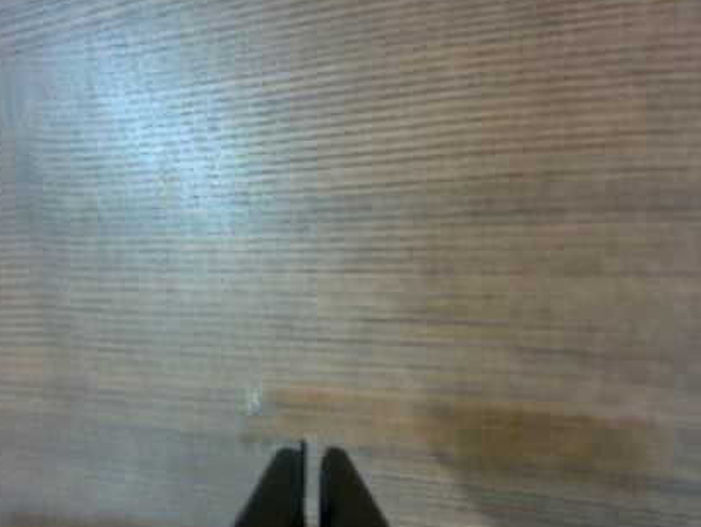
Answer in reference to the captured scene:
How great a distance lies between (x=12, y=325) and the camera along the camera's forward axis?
15.5 cm

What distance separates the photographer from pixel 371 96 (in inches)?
4.79

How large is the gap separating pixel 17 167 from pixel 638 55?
152mm

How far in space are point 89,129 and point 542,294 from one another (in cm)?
11.7

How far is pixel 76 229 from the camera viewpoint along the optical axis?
14.5cm

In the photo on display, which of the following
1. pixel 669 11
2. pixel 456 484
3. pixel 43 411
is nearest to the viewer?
pixel 669 11

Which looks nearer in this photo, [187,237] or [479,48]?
[479,48]

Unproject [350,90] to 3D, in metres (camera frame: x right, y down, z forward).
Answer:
(0.000, -0.038, 0.122)

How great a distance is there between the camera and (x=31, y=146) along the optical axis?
145mm

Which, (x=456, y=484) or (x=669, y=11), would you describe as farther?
(x=456, y=484)

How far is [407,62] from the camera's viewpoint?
119 mm

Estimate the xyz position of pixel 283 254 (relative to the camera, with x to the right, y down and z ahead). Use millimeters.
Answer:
(-16, -2, 131)

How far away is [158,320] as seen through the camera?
5.59 inches

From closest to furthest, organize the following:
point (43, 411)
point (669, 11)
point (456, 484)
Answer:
point (669, 11) → point (456, 484) → point (43, 411)

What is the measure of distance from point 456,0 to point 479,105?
0.071 feet

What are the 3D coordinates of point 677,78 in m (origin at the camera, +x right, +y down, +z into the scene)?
(0.061, -0.034, 0.107)

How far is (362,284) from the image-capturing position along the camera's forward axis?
12.7 centimetres

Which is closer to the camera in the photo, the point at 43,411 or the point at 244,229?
the point at 244,229

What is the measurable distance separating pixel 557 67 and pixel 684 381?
0.218 ft

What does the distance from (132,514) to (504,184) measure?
5.19 inches

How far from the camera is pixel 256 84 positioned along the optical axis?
0.127 metres

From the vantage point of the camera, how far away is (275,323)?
0.134 meters

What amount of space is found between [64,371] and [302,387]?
0.235 feet
